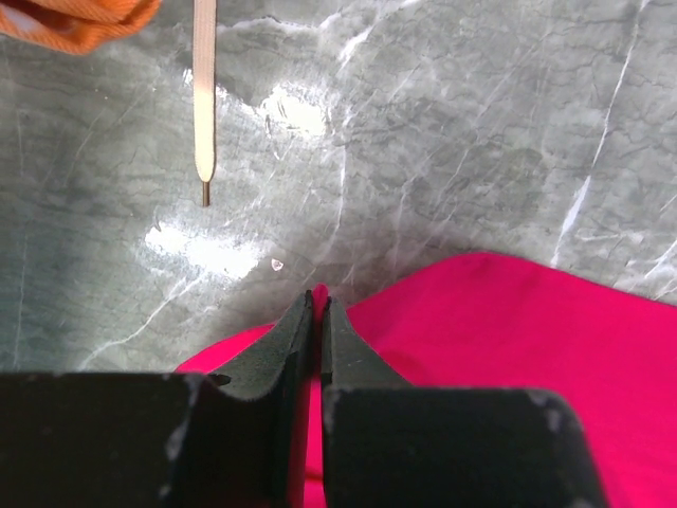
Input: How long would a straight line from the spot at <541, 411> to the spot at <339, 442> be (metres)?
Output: 0.016 m
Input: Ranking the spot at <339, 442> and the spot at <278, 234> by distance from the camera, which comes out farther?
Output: The spot at <278, 234>
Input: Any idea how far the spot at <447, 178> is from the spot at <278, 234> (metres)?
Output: 0.096 m
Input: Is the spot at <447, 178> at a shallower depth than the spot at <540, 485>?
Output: No
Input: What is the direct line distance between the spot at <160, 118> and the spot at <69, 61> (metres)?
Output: 0.051 m
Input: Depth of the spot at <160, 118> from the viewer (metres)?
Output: 0.213 m
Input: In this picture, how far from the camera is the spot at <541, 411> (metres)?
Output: 0.033 m
